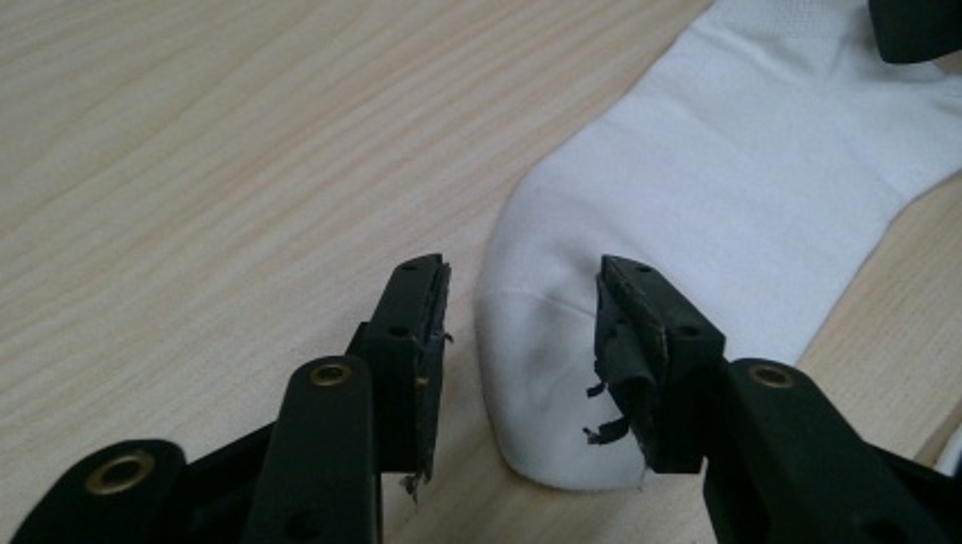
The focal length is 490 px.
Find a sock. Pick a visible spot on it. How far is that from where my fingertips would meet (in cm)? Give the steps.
Where the fingertips would meet: pixel (523, 304), depth ≈ 11.4 cm
Sock: pixel (740, 180), depth ≈ 14.4 cm
Ahead = object depth - fingertip depth = 14.4 - 11.4 = 3.0 cm
Right of the fingertips ≈ 6.7 cm
Down from the fingertips ≈ -3.5 cm
Distance = √(ahead² + right² + down²) = √(3.0² + 6.7² + (-3.5)²) = 8.1 cm
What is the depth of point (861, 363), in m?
0.122
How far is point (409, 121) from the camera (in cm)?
14.9
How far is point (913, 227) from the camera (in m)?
0.139
